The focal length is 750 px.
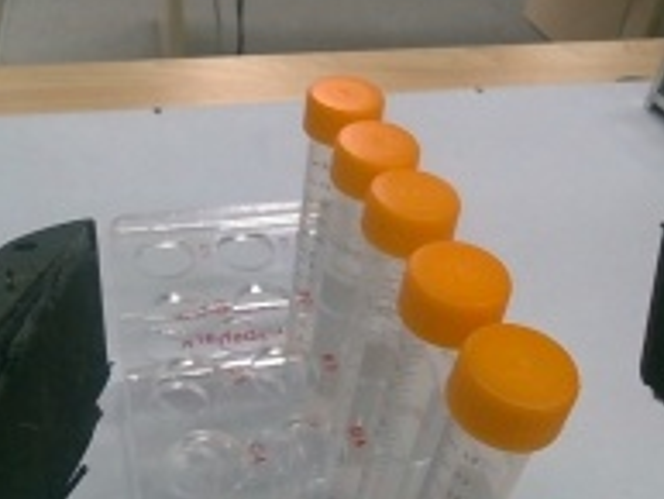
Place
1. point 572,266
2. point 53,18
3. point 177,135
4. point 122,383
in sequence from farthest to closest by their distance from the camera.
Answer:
point 53,18 → point 177,135 → point 572,266 → point 122,383

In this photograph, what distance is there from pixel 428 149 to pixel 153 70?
7.89 inches

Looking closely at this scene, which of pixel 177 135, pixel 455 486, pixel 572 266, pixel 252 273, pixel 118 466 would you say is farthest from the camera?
pixel 177 135

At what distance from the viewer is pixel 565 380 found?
0.128m

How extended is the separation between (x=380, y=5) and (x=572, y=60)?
1919mm

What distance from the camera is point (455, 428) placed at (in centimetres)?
13.5

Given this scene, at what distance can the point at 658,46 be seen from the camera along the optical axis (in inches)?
23.87

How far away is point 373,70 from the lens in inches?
20.73

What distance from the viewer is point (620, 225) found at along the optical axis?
377 millimetres

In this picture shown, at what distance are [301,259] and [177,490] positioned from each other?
85mm

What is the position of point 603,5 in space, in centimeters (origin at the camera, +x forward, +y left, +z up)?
(190.3, -67.9, 61.2)

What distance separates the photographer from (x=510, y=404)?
12.3cm

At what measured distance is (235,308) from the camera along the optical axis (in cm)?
20.5

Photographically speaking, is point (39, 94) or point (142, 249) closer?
point (142, 249)

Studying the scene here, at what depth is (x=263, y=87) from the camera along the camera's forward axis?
0.490m

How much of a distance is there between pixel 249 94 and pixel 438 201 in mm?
339

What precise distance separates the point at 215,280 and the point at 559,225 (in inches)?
8.53

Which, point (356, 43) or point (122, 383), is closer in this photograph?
point (122, 383)

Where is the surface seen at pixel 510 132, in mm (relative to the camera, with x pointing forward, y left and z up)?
(436, -102, 67)

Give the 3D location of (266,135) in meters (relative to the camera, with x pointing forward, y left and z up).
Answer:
(0.406, 0.036, 0.062)

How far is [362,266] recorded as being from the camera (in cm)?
17.5

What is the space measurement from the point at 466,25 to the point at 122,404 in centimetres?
224.3
